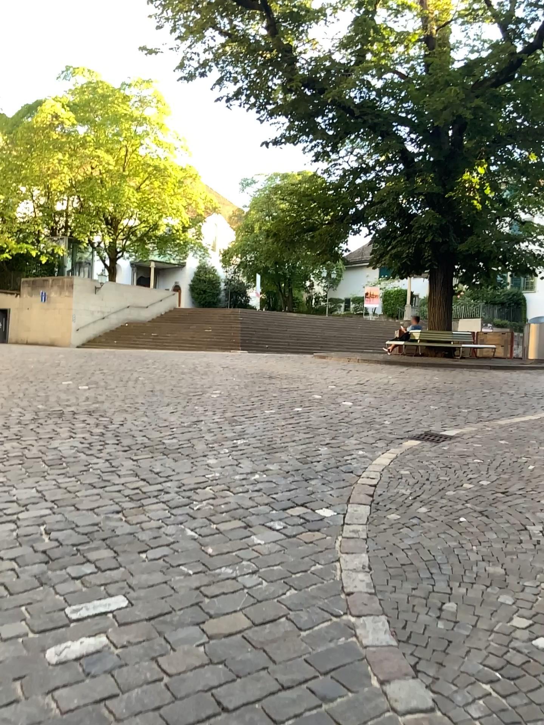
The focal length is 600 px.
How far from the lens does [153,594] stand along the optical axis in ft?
9.20

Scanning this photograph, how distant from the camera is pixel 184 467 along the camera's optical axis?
4906mm

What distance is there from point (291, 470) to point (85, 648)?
2.77m

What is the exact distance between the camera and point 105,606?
2.66 meters

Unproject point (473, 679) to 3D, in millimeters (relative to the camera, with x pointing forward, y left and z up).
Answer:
(2291, -770, -1238)

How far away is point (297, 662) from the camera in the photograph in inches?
93.0

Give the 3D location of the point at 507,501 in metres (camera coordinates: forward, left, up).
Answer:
(4.17, -1.64, -1.02)

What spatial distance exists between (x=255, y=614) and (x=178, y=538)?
3.05 feet

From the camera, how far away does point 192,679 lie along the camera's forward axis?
221 centimetres

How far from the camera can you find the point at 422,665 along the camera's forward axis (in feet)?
7.87

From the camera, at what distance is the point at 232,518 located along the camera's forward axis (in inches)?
153

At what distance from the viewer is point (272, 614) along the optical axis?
2707mm

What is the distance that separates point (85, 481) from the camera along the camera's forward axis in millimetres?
4402

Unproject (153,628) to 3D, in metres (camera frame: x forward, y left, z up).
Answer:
(2.52, 0.49, -1.15)
